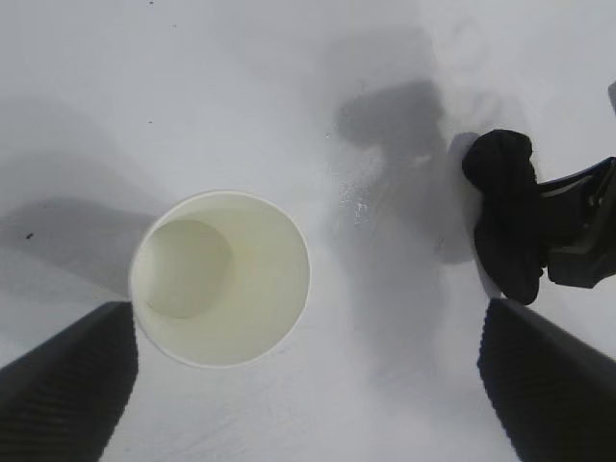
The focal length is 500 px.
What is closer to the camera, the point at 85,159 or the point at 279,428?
the point at 85,159

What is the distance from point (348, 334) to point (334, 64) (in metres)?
0.169

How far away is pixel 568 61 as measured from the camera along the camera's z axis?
16.20 inches

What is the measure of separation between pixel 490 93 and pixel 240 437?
291mm

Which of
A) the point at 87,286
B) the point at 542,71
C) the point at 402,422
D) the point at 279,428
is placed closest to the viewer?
the point at 87,286

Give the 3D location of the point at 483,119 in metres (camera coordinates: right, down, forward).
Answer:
(0.125, -0.073, 0.368)

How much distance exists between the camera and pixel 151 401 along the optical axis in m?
0.252

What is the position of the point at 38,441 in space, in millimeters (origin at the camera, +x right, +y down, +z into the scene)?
(-45, 37, 82)

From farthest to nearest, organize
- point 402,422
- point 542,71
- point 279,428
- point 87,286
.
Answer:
point 542,71 > point 402,422 > point 279,428 > point 87,286

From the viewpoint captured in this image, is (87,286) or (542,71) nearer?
(87,286)

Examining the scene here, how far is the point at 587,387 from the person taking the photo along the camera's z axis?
8.2 centimetres

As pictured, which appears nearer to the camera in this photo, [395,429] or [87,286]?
[87,286]

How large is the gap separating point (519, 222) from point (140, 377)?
25.3 cm

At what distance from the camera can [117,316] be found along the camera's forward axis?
112 mm

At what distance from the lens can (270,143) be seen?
290mm

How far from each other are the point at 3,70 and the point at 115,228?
8.6cm

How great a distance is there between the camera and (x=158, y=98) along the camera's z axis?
0.261 metres

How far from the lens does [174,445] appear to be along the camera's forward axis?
256mm

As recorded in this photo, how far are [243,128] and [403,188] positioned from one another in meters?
0.117

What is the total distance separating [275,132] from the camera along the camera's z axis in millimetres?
292

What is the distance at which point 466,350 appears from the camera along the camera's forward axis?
1.155ft

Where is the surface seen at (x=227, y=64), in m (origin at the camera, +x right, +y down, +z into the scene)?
(-0.049, -0.087, 0.280)

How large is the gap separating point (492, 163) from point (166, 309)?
235 millimetres
